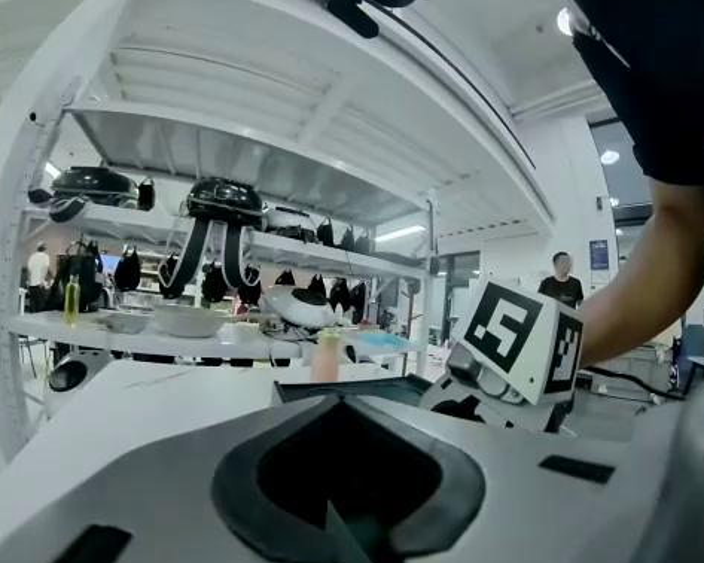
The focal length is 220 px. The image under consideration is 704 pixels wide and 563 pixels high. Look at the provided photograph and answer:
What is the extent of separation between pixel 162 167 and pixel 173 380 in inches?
50.39

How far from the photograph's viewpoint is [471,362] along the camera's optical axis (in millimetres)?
161

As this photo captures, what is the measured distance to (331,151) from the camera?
7.907ft

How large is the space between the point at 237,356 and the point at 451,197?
3089 millimetres

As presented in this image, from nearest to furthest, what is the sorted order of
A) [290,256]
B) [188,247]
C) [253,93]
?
[188,247]
[290,256]
[253,93]

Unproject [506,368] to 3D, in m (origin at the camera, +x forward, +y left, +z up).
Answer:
(0.131, -0.106, -0.058)

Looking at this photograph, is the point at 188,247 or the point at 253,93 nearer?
the point at 188,247

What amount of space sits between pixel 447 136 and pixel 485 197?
180.1 cm

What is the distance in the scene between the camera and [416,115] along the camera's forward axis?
4.917 feet

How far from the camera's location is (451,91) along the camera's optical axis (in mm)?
1424

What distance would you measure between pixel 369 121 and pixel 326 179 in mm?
1300

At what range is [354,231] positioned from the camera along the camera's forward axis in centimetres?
179.4

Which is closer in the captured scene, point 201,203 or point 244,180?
point 201,203

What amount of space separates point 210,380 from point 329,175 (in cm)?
100.1

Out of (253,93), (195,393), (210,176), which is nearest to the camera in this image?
(195,393)

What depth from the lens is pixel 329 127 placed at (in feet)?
6.58

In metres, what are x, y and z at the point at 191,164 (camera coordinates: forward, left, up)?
(0.964, 0.849, 0.633)

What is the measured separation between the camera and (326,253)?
940 millimetres

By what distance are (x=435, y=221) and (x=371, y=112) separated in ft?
4.19

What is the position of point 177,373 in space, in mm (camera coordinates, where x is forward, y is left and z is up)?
(387, 374, -198)

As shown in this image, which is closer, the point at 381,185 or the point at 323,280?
the point at 381,185

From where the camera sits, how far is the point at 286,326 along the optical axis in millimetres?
935

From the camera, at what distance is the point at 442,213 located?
3.84 m
